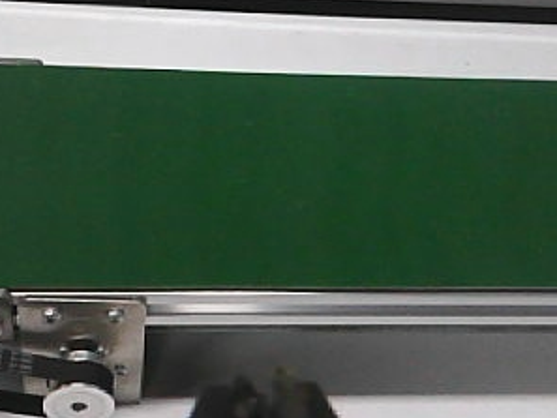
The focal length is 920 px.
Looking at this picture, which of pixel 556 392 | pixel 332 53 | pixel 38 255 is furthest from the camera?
pixel 332 53

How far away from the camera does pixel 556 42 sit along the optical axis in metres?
0.658

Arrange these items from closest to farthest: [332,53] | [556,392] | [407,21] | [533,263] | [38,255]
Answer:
[38,255] < [533,263] < [556,392] < [332,53] < [407,21]

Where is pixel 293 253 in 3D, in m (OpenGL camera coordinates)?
(0.006, -0.019, -0.381)

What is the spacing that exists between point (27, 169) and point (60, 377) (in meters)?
0.101

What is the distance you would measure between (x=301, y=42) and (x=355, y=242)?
267 mm

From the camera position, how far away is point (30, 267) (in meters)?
0.358

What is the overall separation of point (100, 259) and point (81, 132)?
8.2 centimetres

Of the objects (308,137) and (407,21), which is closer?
(308,137)

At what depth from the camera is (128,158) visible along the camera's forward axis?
0.413 meters

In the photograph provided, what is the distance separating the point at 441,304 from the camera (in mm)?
376

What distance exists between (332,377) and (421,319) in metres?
0.062

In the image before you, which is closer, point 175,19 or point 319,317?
point 319,317

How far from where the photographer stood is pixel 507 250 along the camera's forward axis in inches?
15.60

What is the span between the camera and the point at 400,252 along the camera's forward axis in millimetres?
388

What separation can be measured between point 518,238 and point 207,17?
12.29 inches

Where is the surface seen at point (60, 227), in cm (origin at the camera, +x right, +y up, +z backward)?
(-8.9, -0.8, -37.6)

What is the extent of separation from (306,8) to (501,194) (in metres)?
0.281

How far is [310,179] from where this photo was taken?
0.416m

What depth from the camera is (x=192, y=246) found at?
0.377 metres

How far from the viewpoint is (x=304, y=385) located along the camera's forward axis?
11.8 centimetres

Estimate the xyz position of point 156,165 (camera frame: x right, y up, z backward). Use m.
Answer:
(-0.055, 0.019, -0.412)

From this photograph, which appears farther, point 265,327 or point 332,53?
point 332,53
